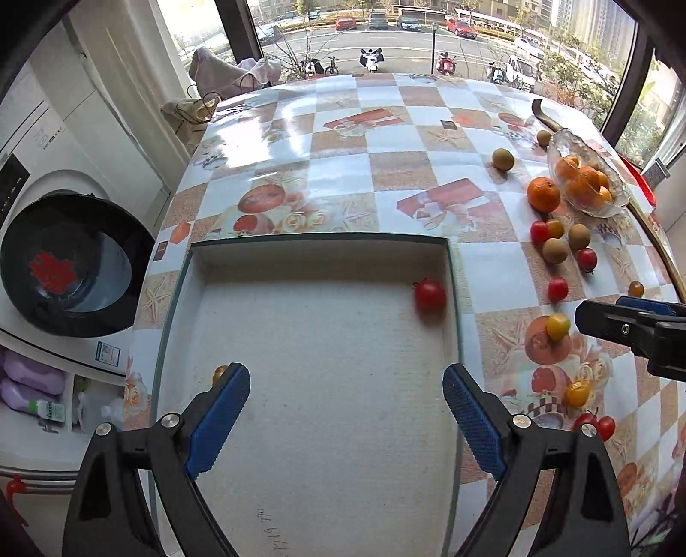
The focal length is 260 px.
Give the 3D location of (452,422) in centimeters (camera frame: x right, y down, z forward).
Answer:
(7.2, 8.7, 15.3)

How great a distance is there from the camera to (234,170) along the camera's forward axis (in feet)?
0.930

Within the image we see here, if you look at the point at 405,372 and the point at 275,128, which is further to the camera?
the point at 275,128

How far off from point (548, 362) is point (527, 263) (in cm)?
8.8

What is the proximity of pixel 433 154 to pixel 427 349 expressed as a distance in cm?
21.7

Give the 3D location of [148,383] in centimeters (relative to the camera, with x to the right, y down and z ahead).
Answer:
(-18.6, 8.5, 18.7)

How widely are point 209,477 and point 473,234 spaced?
0.989ft

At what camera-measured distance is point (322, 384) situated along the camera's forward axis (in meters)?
0.173

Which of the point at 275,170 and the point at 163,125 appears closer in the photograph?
the point at 275,170

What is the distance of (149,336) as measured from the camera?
206mm

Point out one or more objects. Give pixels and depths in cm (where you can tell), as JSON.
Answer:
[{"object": "red cherry tomato", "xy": [430, 294], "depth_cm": 17.5}, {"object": "shallow white tray", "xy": [326, 253], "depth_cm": 20.0}, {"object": "washing machine", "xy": [64, 266]}]

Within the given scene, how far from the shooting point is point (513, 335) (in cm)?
17.4

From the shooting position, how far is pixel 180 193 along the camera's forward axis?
0.285 metres

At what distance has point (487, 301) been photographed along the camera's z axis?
18.7 centimetres

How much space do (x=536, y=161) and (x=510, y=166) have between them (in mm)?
71

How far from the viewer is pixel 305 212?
0.239 metres

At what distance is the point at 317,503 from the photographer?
0.450 ft

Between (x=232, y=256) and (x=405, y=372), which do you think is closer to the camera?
(x=405, y=372)
